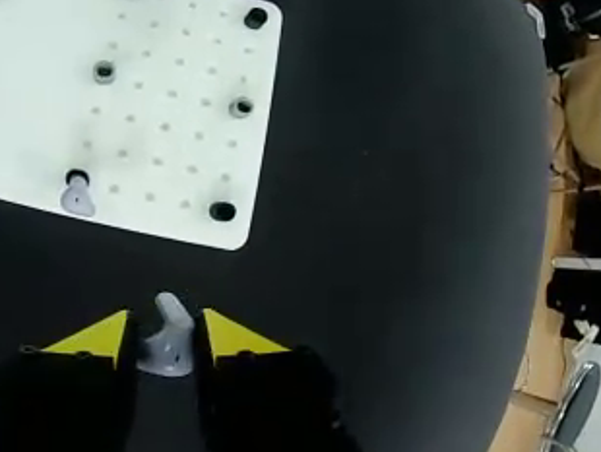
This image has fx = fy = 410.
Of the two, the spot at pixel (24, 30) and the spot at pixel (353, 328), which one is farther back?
the spot at pixel (353, 328)
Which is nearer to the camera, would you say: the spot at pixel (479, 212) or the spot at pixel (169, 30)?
the spot at pixel (169, 30)
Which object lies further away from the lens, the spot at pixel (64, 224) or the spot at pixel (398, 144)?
the spot at pixel (398, 144)
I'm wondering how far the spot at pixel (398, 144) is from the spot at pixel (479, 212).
4.6 inches
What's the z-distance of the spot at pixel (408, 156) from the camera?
11.9 inches
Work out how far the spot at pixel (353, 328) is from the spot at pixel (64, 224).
7.9 inches
